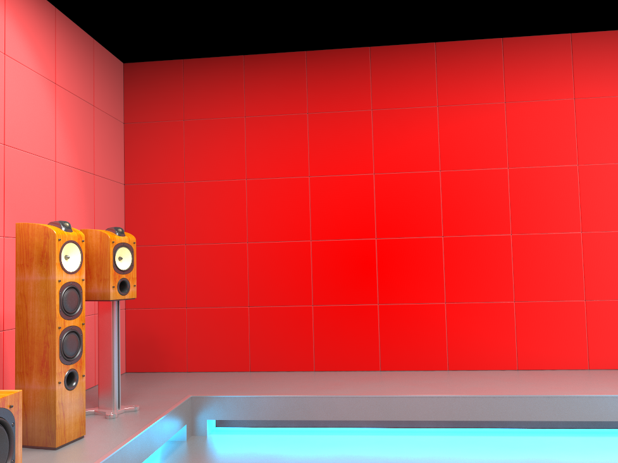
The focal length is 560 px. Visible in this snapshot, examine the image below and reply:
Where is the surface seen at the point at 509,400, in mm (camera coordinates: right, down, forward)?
(1197, 1008, 3343)

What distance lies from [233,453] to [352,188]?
2.11 meters

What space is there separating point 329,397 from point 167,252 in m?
1.81

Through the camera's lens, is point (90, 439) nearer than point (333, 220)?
Yes

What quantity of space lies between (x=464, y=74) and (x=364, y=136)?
0.89 metres

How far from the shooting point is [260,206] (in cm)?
439

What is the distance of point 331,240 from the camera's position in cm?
432

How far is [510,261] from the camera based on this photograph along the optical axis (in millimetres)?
4165

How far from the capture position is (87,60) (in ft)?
13.1

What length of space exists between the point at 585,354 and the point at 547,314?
39 centimetres

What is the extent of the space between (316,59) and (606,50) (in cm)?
217

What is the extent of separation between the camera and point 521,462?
9.60 feet

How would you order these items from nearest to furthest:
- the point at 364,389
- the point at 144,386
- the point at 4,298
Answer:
the point at 4,298 → the point at 364,389 → the point at 144,386

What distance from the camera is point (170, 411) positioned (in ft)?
10.4

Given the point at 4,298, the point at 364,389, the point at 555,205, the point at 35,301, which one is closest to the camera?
the point at 35,301

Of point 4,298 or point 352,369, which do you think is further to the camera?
point 352,369

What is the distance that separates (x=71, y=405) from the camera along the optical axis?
2629mm

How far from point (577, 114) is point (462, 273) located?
145 centimetres

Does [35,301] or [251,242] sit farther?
[251,242]

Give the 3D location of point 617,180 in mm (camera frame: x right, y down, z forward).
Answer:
(2263, -376, 4119)

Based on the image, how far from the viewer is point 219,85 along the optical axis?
4.48 m

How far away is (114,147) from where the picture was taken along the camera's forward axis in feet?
14.3

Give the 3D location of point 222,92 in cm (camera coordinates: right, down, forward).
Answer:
(-69, -111, 448)
